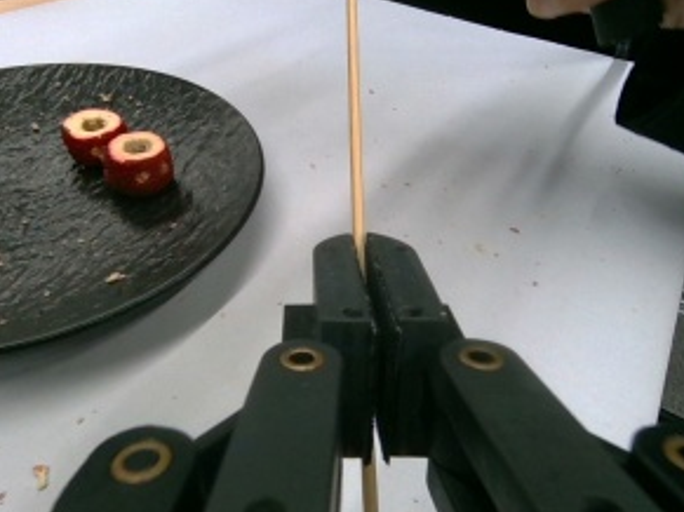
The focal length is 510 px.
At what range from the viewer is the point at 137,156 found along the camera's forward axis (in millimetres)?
215

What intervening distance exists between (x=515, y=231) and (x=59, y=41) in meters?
0.346

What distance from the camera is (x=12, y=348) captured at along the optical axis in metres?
0.146

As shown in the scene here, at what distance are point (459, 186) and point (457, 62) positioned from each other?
0.171 meters

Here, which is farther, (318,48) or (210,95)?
(318,48)

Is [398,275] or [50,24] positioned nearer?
[398,275]

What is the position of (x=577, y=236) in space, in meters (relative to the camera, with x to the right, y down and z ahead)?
(0.112, -0.010, 0.253)

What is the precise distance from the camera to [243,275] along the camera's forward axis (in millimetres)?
210

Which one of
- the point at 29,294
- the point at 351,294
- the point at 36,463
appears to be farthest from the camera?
the point at 29,294

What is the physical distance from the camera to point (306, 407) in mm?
62

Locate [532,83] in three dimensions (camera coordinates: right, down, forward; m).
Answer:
(0.139, -0.127, 0.381)

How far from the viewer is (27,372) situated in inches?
6.50

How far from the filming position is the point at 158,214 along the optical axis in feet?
0.703

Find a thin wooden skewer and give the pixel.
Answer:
[353,109]

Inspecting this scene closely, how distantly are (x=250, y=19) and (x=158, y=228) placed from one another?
293 mm

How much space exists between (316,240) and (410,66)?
0.215 metres

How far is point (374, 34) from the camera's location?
428mm

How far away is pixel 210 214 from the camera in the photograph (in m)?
0.208
